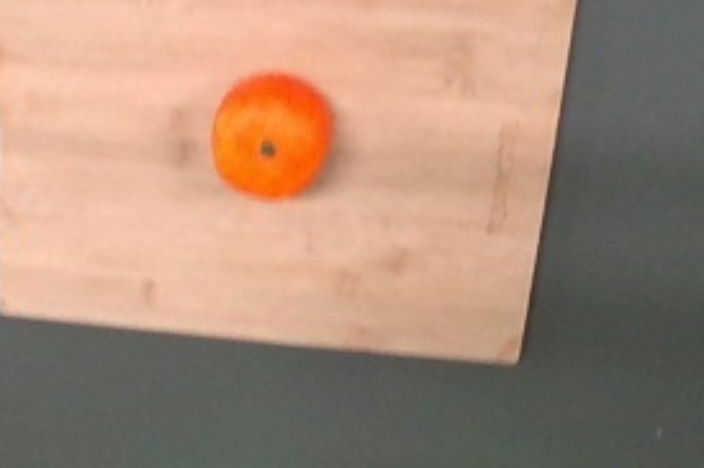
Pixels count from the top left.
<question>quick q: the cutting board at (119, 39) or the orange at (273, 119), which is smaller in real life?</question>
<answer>orange</answer>
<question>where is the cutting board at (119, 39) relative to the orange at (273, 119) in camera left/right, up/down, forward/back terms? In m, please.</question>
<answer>0.088 to the left, 0.049 up, 0.047 forward</answer>
